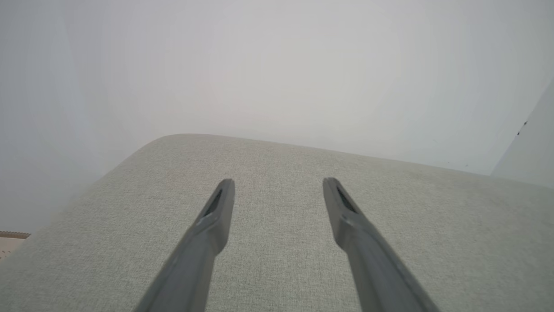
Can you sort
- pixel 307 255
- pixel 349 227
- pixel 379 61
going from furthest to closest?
pixel 379 61, pixel 307 255, pixel 349 227

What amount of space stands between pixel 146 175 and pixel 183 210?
113 mm

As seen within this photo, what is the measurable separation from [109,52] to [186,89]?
21.3cm

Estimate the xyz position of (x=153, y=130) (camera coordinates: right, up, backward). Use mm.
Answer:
(-377, 79, -677)

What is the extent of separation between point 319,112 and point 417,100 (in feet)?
0.947

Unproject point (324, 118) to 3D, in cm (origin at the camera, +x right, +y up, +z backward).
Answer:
(14.3, 11.3, -65.5)

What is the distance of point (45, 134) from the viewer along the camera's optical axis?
0.574 meters

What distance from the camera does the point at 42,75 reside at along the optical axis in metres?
0.526

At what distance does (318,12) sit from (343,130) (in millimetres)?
326

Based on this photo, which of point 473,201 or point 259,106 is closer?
point 473,201

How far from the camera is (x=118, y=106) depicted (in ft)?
2.101

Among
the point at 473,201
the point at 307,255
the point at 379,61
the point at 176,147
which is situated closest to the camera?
the point at 307,255

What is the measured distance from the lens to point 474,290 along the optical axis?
0.702 ft

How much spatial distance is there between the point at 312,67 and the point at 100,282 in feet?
1.916

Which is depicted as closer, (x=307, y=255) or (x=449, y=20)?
(x=307, y=255)

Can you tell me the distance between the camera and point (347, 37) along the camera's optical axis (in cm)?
54.4

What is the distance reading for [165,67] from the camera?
23.08 inches

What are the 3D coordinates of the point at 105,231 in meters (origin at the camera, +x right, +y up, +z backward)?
(-0.196, -0.087, -0.251)

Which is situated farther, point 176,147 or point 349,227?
point 176,147

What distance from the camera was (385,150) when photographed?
2.314 ft

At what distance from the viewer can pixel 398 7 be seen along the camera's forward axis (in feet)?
1.663

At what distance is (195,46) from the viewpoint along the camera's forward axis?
559mm

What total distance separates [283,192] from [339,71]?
417mm
